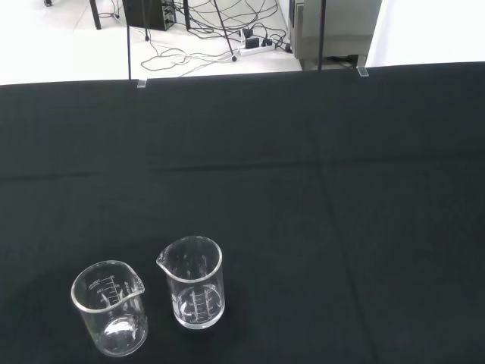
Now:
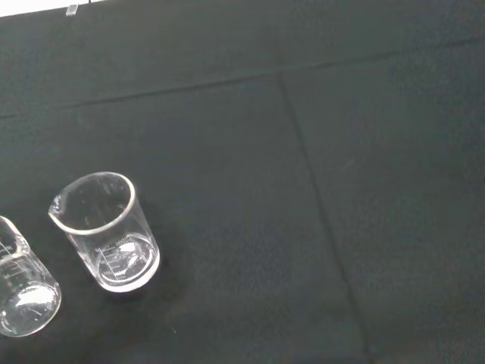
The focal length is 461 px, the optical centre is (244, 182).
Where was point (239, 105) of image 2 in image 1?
[284, 185]
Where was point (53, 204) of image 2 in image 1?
[159, 255]
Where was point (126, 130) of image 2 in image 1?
[193, 195]
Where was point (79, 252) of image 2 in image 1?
[173, 295]
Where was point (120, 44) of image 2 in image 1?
[185, 119]
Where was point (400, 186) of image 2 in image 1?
[413, 269]
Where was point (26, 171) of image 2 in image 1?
[112, 220]
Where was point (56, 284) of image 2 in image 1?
[146, 318]
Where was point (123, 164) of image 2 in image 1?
[193, 225]
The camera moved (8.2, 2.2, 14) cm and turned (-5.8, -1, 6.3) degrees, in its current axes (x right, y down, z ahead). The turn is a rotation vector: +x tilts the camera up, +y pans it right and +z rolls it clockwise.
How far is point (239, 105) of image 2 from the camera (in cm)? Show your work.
Match in image 1: (284, 185)
Lens distortion: small
Without the rotation = (284, 185) rotated by (5.8, 1, -6.3) degrees = (290, 133)
Shift in x = 290 - 239 = 51 px
Pixels from centre = 290 - 244 = 46 px
Depth = (focal length · move right - pixels from centre · move ahead) / shift = (461 · 8.2 - 46 · 14) / 51 = (3780.2 - 644) / 51 = 3136.2 / 51 = 61.5 cm
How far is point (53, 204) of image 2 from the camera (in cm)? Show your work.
Match in image 1: (159, 255)
Lens distortion: small
Without the rotation = (159, 255) rotated by (5.8, 1, -6.3) degrees = (174, 216)
Shift in x = 174 - 53 = 121 px
Pixels from centre = 174 - 244 = -70 px
Depth = (focal length · move right - pixels from centre · move ahead) / shift = (461 · 8.2 - (-70) · 14) / 121 = (3780.2 - (-980)) / 121 = 4760.2 / 121 = 39.3 cm
